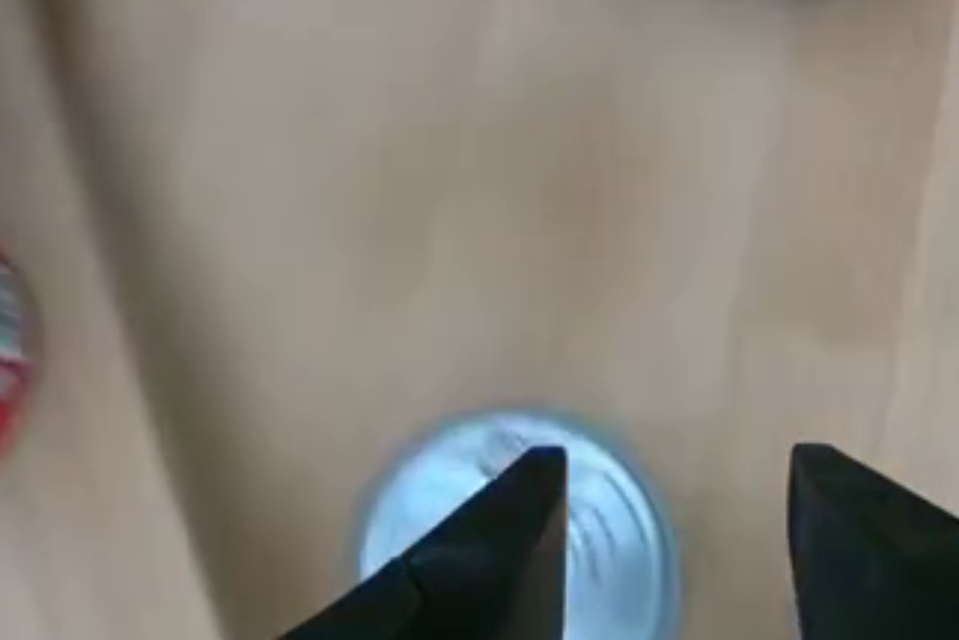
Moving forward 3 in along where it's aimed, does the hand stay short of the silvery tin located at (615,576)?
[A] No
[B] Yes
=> [B]
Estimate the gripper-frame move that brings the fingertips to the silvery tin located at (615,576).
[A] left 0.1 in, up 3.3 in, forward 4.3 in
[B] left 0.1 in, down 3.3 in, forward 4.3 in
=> [B]
